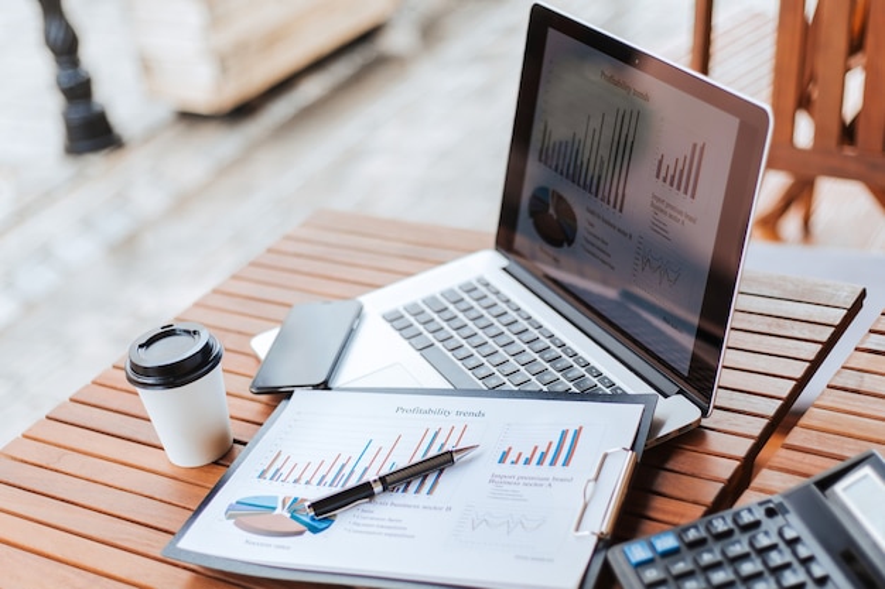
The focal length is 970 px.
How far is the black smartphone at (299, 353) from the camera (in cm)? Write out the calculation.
Edges: (251, 392), (360, 303)
Physical size parallel to the image plane: about 13.9 cm
Size in pixels = sqrt((360 - 251)^2 + (392 - 303)^2) = 141 px
Depth = focal length * physical size / size in pixels = 970 * 13.9 / 141 = 95.6 cm
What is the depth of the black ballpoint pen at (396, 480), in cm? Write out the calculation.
Edges: (301, 512), (478, 445)
Physical size parallel to the image plane: about 14.9 cm
Size in pixels = sqrt((478 - 301)^2 + (512 - 445)^2) = 189 px
Depth = focal length * physical size / size in pixels = 970 * 14.9 / 189 = 76.5 cm
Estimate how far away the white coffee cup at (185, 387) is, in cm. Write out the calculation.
Edges: (178, 322), (178, 466)
Physical size parallel to the image plane: about 12.2 cm
Size in pixels = 466 - 322 = 144 px
Depth = focal length * physical size / size in pixels = 970 * 12.2 / 144 = 82.2 cm
